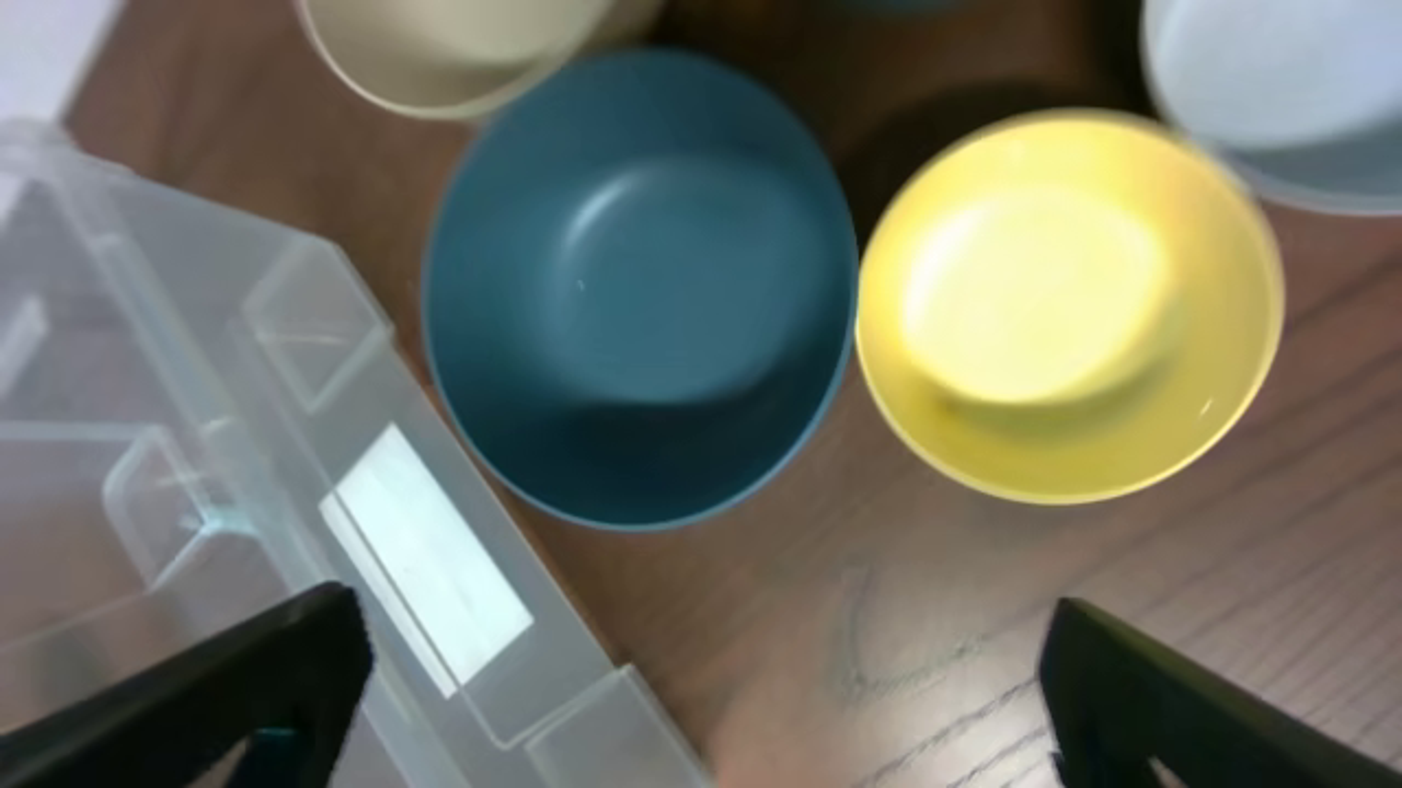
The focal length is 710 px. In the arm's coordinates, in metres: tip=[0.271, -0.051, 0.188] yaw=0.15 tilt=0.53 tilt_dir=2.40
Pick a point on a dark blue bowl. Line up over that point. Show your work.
Dark blue bowl: at (640, 276)
Going straight down, the gripper lands at: (869, 468)
Offset right in the picture ≈ -0.097 m
Offset up in the picture ≈ 0.079 m
Picture right, in the arm's axes = (cos(yaw), sin(yaw)) = (cos(0.15), sin(0.15)) = (0.989, 0.149)
Picture up, in the arm's axes = (-sin(yaw), cos(yaw)) = (-0.149, 0.989)
Move = offset right × picture right + offset up × picture up = -0.097 × (0.989, 0.149) + 0.079 × (-0.149, 0.989) = (-0.108, 0.064) m
Goal = tip + move = (0.271, -0.051) + (-0.108, 0.064) = (0.163, 0.013) m
Length of the move = √((-0.108)² + 0.064²) = 0.126 m
Already lined up (within 0.02 m)? 0.126 ≥ 0.02, so no
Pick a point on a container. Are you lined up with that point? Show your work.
Container: at (235, 467)
Going straight down, the gripper lands at: (869, 468)
Offset right in the picture ≈ -0.175 m
Offset up in the picture ≈ 0.008 m
Picture right, in the arm's axes = (cos(yaw), sin(yaw)) = (cos(0.15), sin(0.15)) = (0.989, 0.149)
Picture up, in the arm's axes = (-sin(yaw), cos(yaw)) = (-0.149, 0.989)
Move = offset right × picture right + offset up × picture up = -0.175 × (0.989, 0.149) + 0.008 × (-0.149, 0.989) = (-0.174, -0.018) m
Goal = tip + move = (0.271, -0.051) + (-0.174, -0.018) = (0.097, -0.069) m
Length of the move = √((-0.174)² + (-0.018)²) = 0.175 m
Lined up (within 0.02 m)? 0.175 ≥ 0.02, so no
